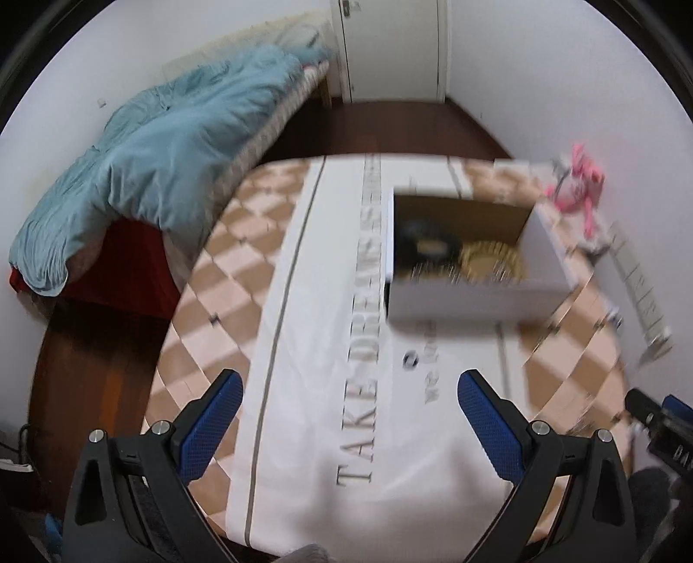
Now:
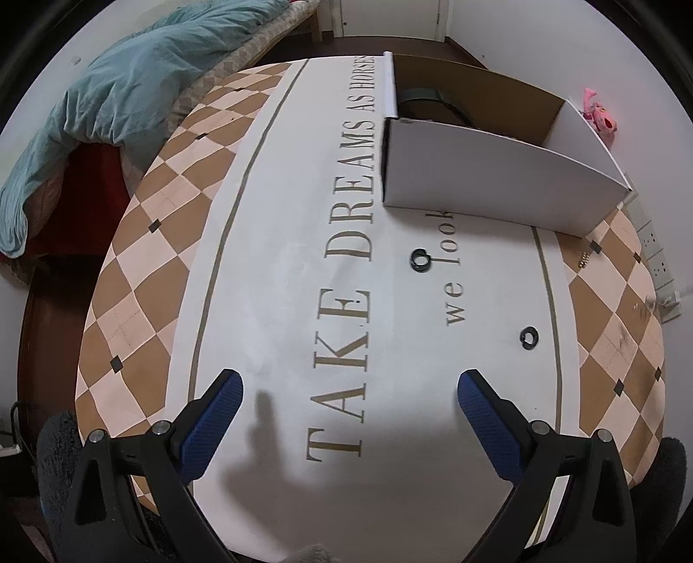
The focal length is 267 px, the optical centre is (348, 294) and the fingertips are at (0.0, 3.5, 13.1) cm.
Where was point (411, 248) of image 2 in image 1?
[404, 351]
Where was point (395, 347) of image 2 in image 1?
[393, 415]
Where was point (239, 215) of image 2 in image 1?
[285, 322]
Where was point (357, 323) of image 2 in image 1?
[369, 402]
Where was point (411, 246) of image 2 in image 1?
[404, 349]
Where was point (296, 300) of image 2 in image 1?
[329, 387]
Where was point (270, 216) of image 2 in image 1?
[308, 326]
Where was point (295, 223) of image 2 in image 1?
[327, 333]
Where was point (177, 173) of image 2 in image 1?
[226, 275]
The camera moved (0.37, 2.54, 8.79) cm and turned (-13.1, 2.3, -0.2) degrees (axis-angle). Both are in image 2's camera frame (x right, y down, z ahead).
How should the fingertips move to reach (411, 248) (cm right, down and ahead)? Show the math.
Match in image 1: (404, 351)
Lens distortion: too large to triangulate
Estimated depth: about 15.9 cm
Right of the camera = (x - centre x) * depth / focal length = (411 - 348) * 15.9 / 267 = 3.8 cm
Down from the camera = (y - centre y) * depth / focal length = (248 - 294) * 15.9 / 267 = -2.7 cm
Offset = (right, down, depth) - fingertips = (3.8, -2.7, 15.9) - (0.0, 3.5, 13.1) = (3.8, -6.2, 2.8) cm
Between the fingers? no
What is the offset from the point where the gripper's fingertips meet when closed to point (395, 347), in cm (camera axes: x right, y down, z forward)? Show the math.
Match in image 1: (393, 415)
Lens distortion: too large to triangulate
Estimated depth: about 13.9 cm
Right of the camera = (x - centre x) * depth / focal length = (395 - 348) * 13.9 / 267 = 2.4 cm
Down from the camera = (y - centre y) * depth / focal length = (347 - 294) * 13.9 / 267 = 2.8 cm
Offset = (right, down, depth) - fingertips = (2.4, 2.8, 13.9) - (0.0, 3.5, 13.1) = (2.4, -0.7, 0.8) cm
Between the fingers? maybe
